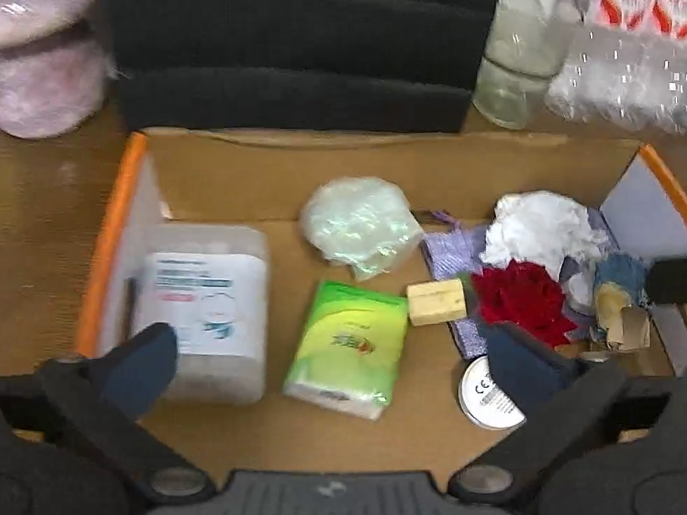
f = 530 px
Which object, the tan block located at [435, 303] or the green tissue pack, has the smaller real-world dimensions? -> tan block
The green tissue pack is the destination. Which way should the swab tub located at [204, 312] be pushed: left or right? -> right
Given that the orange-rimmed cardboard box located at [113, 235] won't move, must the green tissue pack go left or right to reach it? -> left
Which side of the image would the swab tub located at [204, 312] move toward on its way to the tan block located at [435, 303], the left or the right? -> right
